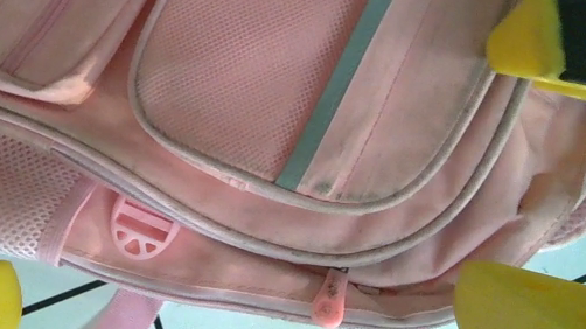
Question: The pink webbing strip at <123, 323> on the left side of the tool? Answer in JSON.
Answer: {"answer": true}

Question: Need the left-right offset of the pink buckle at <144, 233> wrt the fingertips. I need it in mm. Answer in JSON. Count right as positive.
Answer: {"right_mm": -37}

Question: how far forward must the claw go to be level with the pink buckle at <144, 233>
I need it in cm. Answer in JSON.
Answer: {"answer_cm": 8.0}

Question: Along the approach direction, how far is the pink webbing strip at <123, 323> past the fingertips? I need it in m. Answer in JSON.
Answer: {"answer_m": 0.098}

